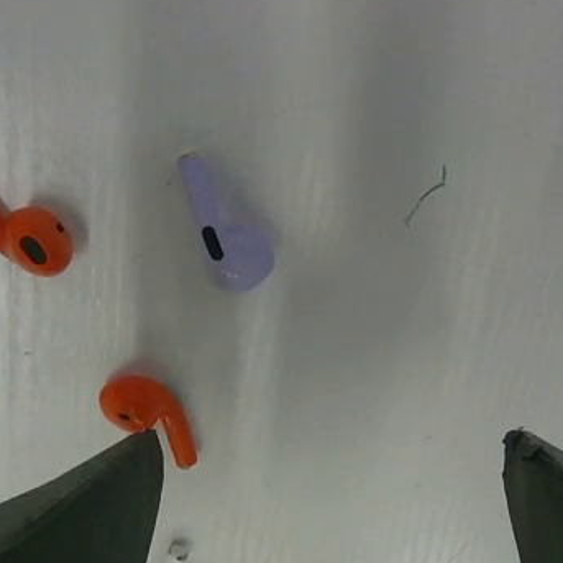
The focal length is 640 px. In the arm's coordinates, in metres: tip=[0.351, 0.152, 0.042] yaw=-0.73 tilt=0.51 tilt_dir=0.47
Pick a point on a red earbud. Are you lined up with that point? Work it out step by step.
Red earbud: at (146, 406)
Spot straight below the gripper: (309, 387)
Error right in the image ≈ -0.042 m
Error up in the image ≈ 0.002 m
Image right, in the arm's axes = (cos(yaw), sin(yaw)) = (cos(-0.73), sin(-0.73)) = (0.745, -0.667)
Image up, in the arm's axes = (-sin(yaw), cos(yaw)) = (0.667, 0.745)
Move = error right × image right + error up × image up = -0.042 × (0.745, -0.667) + 0.002 × (0.667, 0.745) = (-0.030, 0.030) m
New position = tip + move = (0.351, 0.152) + (-0.030, 0.030) = (0.321, 0.182) m
Length of the move = √((-0.030)² + 0.030²) = 0.042 m
Lined up (within 0.02 m)? 0.042 ≥ 0.02, so no
